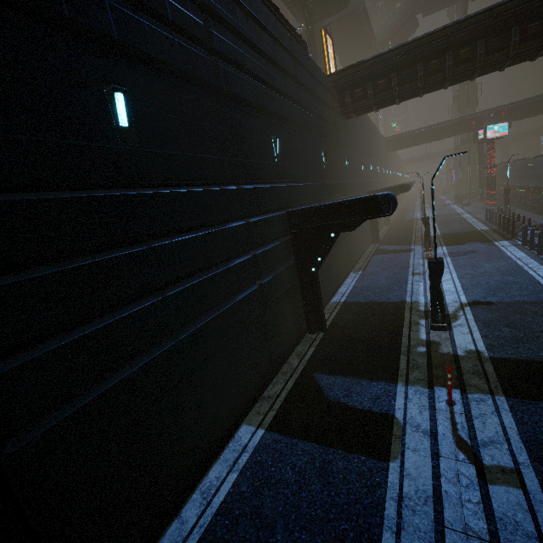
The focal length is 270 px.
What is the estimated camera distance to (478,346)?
8164 millimetres

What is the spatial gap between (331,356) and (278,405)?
265cm

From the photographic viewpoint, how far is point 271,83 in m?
9.48

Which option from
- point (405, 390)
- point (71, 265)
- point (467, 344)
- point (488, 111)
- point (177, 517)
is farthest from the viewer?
point (488, 111)

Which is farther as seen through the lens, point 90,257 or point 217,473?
point 217,473

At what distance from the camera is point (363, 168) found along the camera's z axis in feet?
82.9

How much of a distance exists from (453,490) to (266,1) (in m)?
16.3

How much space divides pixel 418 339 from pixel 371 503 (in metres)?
5.75

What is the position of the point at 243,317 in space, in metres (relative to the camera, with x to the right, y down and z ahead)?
(-0.74, 1.23, 7.25)

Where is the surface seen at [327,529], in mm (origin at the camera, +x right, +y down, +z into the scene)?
(915, 4189, 4402)

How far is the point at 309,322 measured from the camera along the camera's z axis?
10711mm

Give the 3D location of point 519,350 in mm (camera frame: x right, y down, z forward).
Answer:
(6977, 2230, 7633)

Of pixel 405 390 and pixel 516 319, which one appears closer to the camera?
pixel 405 390

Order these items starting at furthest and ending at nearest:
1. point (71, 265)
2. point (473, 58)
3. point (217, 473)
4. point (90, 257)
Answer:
1. point (473, 58)
2. point (217, 473)
3. point (90, 257)
4. point (71, 265)

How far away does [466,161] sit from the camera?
4641cm

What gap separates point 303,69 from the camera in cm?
1232

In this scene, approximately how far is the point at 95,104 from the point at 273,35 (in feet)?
28.1

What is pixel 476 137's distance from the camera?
1299 inches

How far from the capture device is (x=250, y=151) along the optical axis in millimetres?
8414

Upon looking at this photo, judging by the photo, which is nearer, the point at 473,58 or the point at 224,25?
the point at 224,25

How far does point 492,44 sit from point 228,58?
14719mm

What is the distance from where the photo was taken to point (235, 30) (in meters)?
7.76

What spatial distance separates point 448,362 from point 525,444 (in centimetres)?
267
